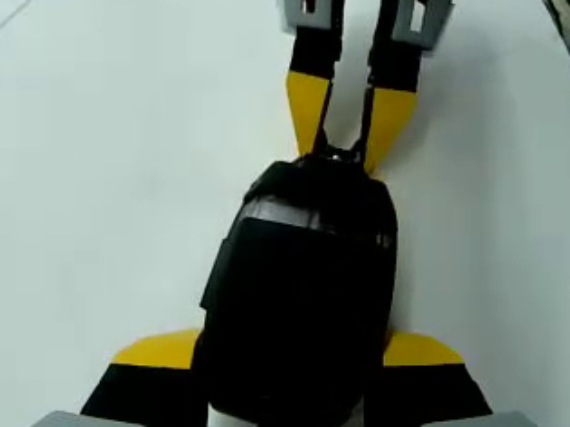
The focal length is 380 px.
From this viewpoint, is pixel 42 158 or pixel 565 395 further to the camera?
pixel 42 158

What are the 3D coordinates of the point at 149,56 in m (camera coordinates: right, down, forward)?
(-0.102, -0.113, 0.254)

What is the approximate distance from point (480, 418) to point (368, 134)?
0.145 metres

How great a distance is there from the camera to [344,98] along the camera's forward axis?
9.09 inches

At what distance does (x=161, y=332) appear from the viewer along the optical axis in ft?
0.529

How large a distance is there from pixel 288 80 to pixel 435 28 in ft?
0.253

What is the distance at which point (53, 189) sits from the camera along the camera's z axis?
19.6cm

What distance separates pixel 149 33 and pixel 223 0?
0.074m

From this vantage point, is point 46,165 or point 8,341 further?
point 46,165

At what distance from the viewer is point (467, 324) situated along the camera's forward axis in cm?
16.2

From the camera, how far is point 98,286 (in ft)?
0.558

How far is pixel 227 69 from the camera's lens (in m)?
0.244

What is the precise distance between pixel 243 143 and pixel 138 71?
10.7cm

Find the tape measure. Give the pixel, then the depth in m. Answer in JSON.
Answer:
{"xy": [301, 259], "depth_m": 0.085}

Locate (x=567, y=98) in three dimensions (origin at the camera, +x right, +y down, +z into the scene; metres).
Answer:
(0.230, -0.084, 0.238)

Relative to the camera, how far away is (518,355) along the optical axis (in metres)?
0.152

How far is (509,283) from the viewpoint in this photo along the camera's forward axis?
17.0 centimetres

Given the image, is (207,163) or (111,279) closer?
(111,279)
